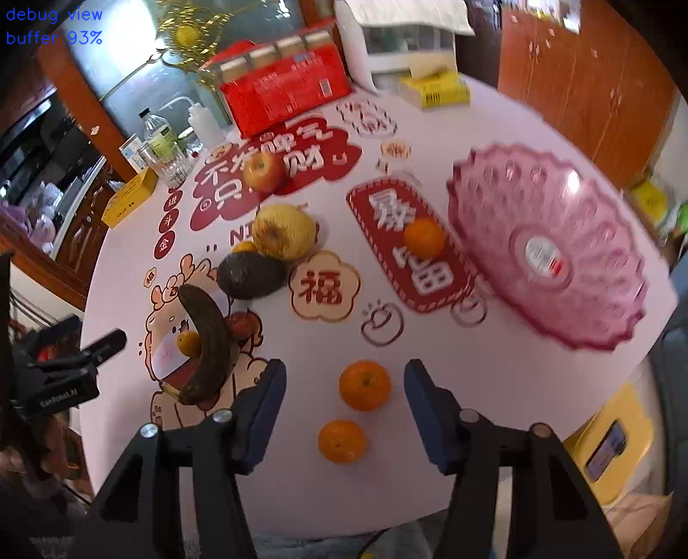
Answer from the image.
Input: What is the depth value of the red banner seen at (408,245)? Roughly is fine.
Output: Approximately 27 cm.
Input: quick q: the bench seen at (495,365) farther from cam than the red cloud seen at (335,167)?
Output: no
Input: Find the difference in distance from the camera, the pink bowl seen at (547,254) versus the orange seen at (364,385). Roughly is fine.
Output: 5 cm more distance.
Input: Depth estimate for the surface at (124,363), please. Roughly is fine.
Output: Estimated at 30 cm.
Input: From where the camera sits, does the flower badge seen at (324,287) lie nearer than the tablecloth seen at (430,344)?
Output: no
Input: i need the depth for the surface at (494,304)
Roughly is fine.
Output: I'd estimate 25 cm.
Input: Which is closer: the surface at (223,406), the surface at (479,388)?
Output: The surface at (479,388), I think.
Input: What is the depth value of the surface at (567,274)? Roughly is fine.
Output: Somewhere near 23 cm.
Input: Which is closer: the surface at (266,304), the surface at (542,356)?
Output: Going with the surface at (542,356).
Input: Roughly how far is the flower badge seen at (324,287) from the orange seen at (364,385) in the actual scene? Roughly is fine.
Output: roughly 13 cm
